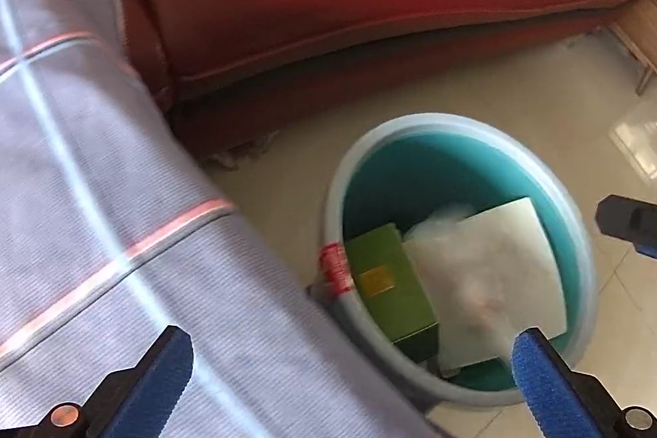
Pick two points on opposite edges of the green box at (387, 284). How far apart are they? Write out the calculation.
Physical size ≈ 11.6 cm
Edges: (365, 232), (421, 361)
Size in the image = sqrt((421 - 365)^2 + (361 - 232)^2) = 141 px
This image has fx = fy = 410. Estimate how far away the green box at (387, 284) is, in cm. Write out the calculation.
Distance from the camera = focal length * physical size / size in the image = 410 * 11.6 / 141 = 33.7 cm
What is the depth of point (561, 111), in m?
1.122
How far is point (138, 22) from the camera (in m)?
0.332
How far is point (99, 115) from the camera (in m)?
0.178
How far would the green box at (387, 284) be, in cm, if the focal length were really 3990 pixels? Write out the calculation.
Distance from the camera = focal length * physical size / size in the image = 3990 * 11.6 / 141 = 328.3 cm
